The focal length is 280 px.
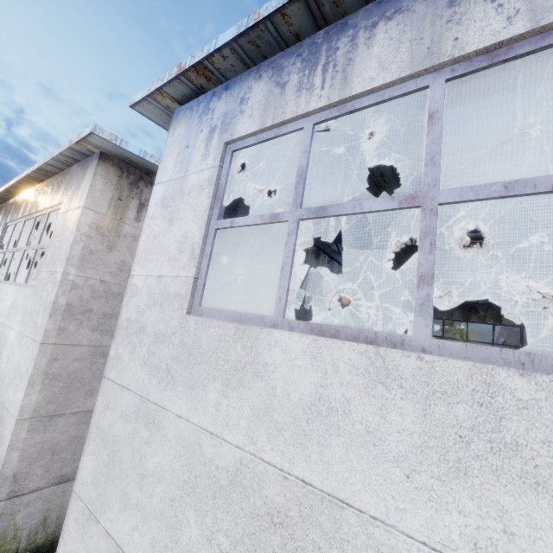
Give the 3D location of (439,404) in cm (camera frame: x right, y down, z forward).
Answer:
(91, 72, 155)

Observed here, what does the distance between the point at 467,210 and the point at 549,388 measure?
7.20 metres

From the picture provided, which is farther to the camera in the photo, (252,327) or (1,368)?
(1,368)

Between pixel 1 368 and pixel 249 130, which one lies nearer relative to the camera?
pixel 249 130

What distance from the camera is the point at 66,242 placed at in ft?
18.6

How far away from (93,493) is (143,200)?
18.6 feet

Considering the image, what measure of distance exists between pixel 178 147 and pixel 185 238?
1572mm

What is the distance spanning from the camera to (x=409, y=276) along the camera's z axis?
13352mm

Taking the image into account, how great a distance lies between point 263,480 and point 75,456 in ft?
19.1

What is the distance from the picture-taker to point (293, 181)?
638 cm

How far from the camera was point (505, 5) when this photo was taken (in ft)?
6.15

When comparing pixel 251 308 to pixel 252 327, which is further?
pixel 251 308

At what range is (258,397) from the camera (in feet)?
7.26

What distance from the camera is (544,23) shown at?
172cm

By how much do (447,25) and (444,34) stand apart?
3.2 inches

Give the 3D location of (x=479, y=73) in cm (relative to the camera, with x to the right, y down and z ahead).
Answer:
(144, -145, 197)

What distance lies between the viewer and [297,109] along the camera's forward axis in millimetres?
2775

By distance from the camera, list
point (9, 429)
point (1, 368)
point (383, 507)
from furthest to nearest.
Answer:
point (1, 368)
point (9, 429)
point (383, 507)

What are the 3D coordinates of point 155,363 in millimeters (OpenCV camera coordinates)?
(-1333, 961, 3059)

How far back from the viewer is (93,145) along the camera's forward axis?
18.7ft

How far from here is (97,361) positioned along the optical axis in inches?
233

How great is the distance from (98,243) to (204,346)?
465cm

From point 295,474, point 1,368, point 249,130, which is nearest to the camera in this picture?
point 295,474
